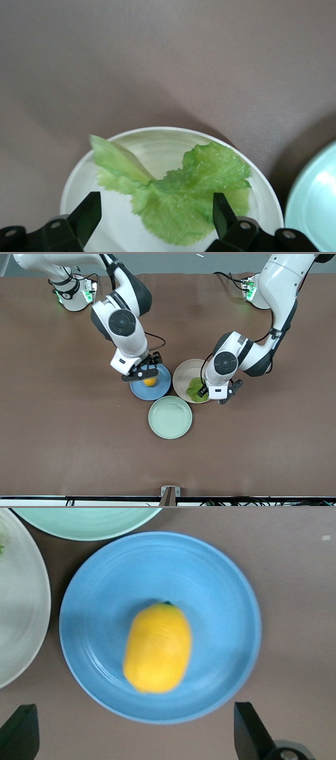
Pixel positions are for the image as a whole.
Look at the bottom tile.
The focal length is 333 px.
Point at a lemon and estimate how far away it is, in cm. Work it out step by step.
Position in the image: (159, 647)
Opposite edges: (151, 692), (166, 603)
Span in pixels = √((166 − 151)² + (692 − 603)²) = 90 px
Real span ≈ 8.3 cm
Depth = focal length × real span / span in pixels = 333 × 8.3 / 90 = 30.7 cm
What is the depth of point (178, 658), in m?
0.30
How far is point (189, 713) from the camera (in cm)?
34.9
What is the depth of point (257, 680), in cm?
36.0
